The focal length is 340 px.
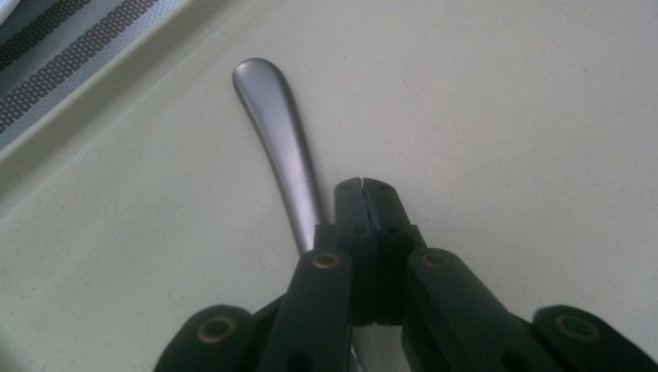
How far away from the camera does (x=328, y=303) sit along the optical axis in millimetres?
58

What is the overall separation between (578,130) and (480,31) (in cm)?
5.4

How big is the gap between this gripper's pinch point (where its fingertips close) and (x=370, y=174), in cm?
1.5

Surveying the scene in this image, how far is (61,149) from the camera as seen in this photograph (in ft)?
0.39

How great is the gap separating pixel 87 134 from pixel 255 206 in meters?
0.07

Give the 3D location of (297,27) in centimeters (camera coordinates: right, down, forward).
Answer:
(-1.3, -6.4, 13.5)

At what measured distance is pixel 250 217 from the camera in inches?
4.57

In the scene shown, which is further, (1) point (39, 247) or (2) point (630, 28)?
(2) point (630, 28)

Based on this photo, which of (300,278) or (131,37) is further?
(131,37)

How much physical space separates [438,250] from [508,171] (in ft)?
0.21

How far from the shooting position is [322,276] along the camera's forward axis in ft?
0.21

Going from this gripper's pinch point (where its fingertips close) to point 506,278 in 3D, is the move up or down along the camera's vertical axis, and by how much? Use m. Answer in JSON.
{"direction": "down", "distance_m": 0.023}

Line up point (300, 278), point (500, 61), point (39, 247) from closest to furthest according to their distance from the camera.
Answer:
point (300, 278), point (39, 247), point (500, 61)

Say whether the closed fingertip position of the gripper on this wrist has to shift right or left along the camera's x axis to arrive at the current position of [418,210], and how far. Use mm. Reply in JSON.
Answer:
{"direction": "right", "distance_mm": 21}

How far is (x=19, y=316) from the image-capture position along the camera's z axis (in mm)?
106

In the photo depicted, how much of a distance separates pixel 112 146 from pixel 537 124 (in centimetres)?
15.7

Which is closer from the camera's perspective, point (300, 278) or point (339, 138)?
point (300, 278)

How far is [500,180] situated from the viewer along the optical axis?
0.12 m

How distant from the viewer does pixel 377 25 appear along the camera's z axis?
136mm

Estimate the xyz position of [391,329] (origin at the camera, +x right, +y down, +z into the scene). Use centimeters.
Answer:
(1.7, 3.8, 9.0)

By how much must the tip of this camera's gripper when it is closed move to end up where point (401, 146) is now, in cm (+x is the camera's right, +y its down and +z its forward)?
(1.7, -2.2, 1.0)

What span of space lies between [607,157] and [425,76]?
73 millimetres

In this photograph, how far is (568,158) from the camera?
123 mm

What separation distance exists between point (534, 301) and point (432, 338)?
0.230 feet

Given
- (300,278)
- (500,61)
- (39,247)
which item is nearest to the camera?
(300,278)

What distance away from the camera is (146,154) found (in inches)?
4.76

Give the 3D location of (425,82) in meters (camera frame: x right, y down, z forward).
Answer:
(0.037, -0.040, 0.130)
